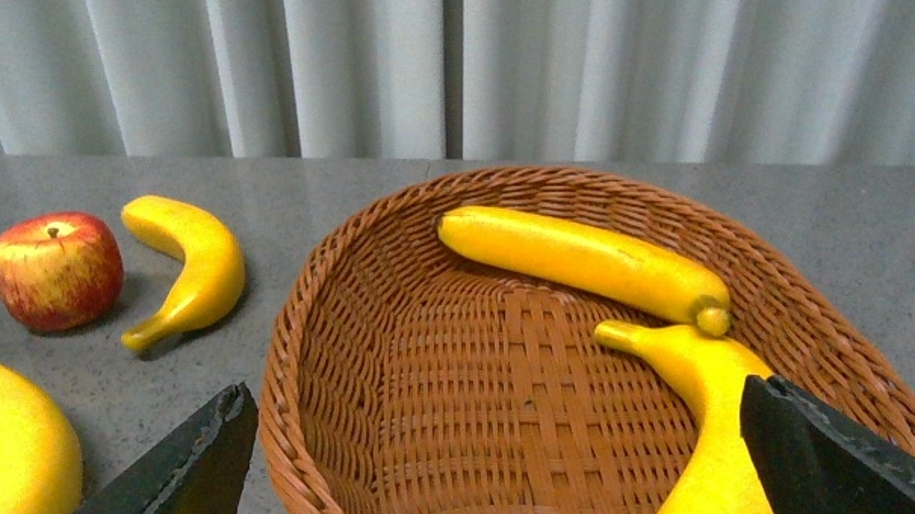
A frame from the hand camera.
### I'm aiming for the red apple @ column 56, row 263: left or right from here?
left

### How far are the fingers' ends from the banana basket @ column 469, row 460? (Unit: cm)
19

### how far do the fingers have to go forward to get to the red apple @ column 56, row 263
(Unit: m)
0.23

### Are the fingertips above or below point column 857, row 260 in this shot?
Below.

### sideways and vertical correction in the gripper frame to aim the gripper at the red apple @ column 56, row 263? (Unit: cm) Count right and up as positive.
-23, -11

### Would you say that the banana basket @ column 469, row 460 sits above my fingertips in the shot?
No.

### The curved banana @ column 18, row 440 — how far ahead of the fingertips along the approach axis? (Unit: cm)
11

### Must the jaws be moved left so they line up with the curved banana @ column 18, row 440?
Yes.

